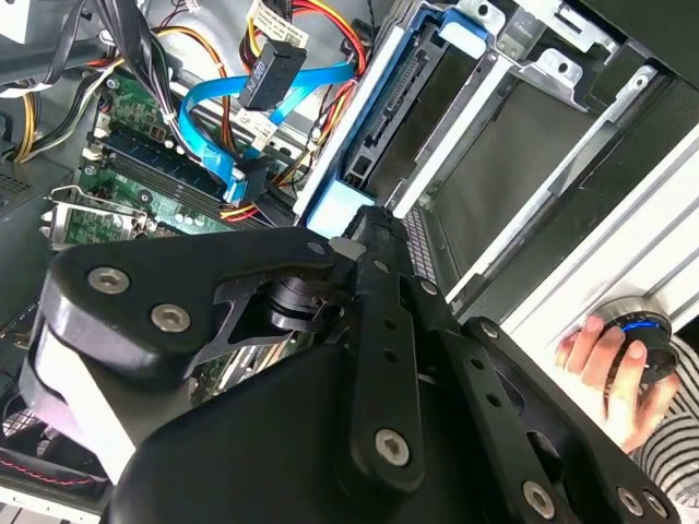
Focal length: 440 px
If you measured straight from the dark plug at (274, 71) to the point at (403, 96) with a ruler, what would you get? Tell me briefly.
Looks like 2.1 inches.
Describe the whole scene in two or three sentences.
A black gripper with metal screws reaches over an open computer case containing a green circuit board, colourful wires and a blue cable. Empty metal bays are visible in the case beside the gripper. At the right, a person in a striped sleeve holds a dark round device with a blue light.
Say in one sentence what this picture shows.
A black mechanical gripper is positioned over the inside of an open desktop computer, with a person's hand holding a round device off to the right.
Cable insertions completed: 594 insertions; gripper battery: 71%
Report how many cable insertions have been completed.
594 cable insertions have been completed.
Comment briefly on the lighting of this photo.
Bright, with some overexposed white areas.
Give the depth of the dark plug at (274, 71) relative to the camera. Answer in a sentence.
The dark plug at (274, 71) sits about 5.4 inches away.
